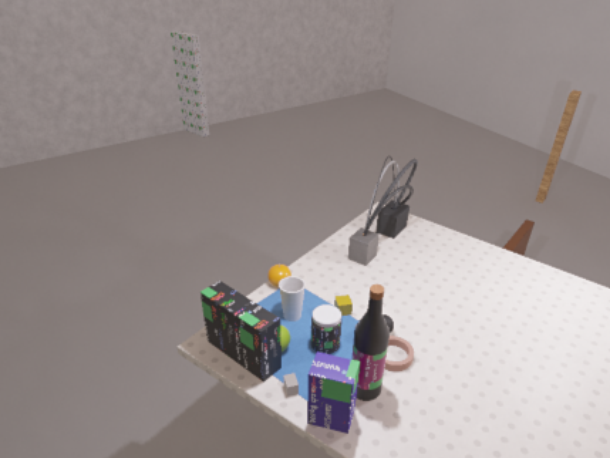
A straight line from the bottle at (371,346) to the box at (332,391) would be 12.4 centimetres long.
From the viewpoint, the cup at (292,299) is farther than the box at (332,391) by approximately 30.2 centimetres.
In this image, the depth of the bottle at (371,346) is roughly 102.0 centimetres.
